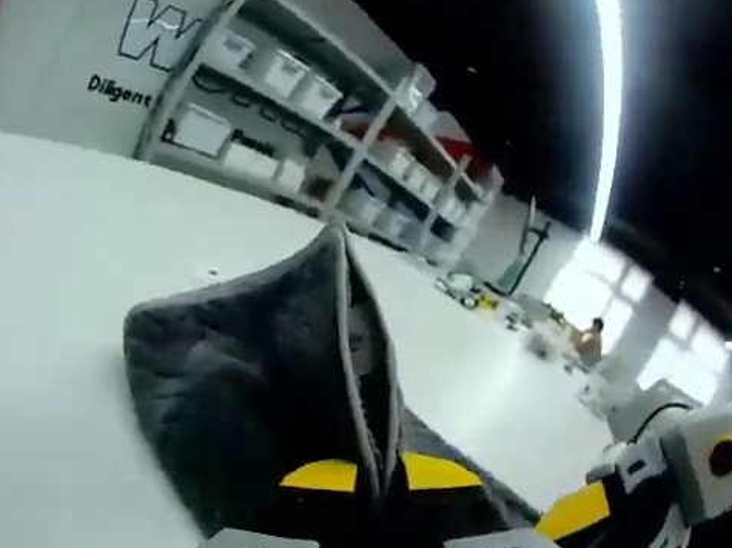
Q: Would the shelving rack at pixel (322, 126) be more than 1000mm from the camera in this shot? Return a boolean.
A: true
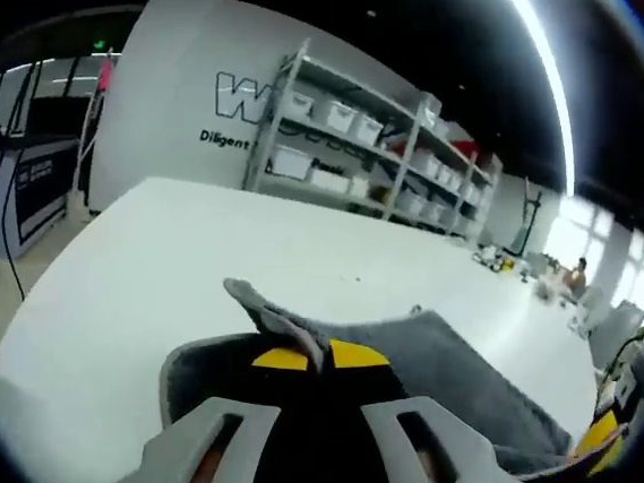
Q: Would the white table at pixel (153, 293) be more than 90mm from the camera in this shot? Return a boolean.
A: true
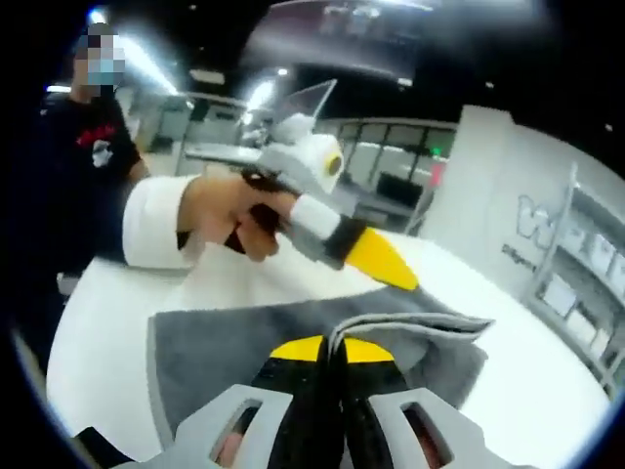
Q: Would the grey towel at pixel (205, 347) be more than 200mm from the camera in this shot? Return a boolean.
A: false
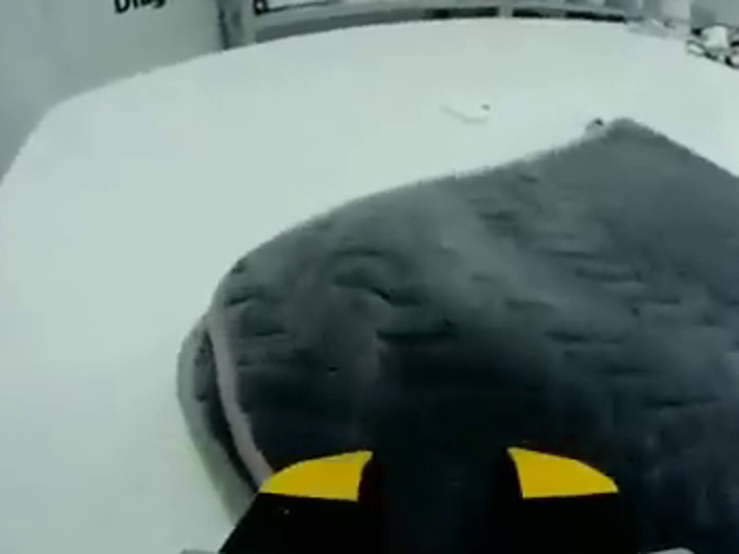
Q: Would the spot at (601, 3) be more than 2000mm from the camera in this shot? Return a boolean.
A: true
